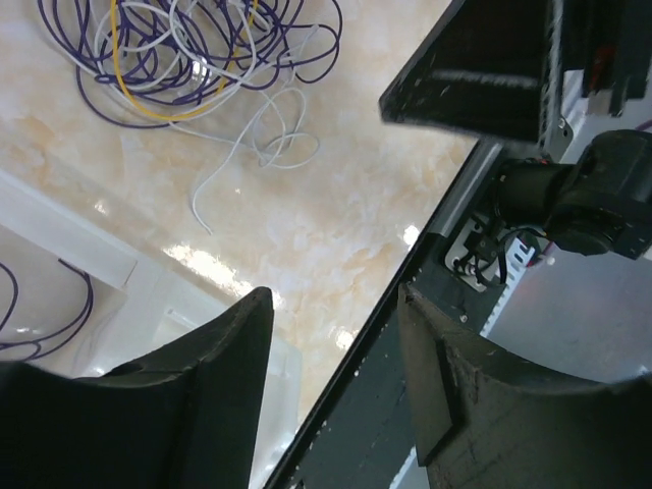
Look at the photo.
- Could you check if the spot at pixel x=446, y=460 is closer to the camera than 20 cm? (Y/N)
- Y
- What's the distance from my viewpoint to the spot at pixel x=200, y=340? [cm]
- 9.2 cm
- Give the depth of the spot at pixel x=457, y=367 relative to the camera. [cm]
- 7.6 cm
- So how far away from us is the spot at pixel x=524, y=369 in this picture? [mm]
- 73 mm
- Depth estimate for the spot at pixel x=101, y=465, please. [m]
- 0.047 m
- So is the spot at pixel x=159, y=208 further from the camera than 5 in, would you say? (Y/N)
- Y
